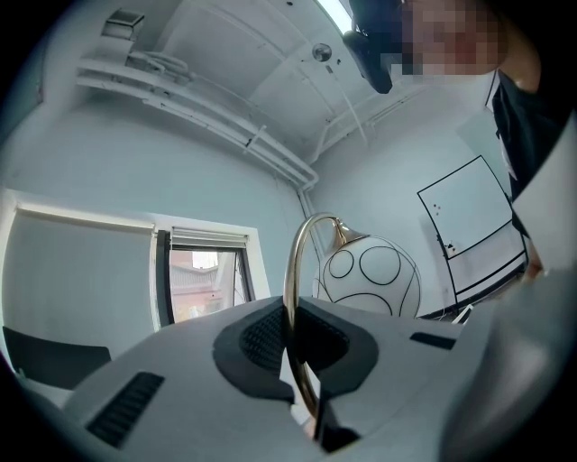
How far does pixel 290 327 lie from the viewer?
8.6cm

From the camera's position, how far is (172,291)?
30.14 inches

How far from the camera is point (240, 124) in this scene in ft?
3.82

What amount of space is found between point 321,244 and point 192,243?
1.67 meters

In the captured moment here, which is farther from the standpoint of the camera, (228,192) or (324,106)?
(324,106)

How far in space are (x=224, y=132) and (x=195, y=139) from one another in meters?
0.34

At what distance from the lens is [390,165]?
167.3 cm

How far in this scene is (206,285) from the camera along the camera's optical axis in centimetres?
100.7

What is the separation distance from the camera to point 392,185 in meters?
1.66

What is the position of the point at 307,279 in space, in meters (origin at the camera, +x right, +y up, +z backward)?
(0.236, -0.588, -1.562)

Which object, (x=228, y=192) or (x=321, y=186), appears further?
(x=321, y=186)

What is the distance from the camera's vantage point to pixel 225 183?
4.028 feet

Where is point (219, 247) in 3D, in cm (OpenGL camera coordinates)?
(-64.7, -16.5, -119.8)

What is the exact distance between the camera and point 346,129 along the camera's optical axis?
196.2 centimetres

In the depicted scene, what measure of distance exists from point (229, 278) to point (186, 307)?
48.4 centimetres

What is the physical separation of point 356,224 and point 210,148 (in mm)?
2176

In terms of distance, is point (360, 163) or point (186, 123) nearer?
point (186, 123)
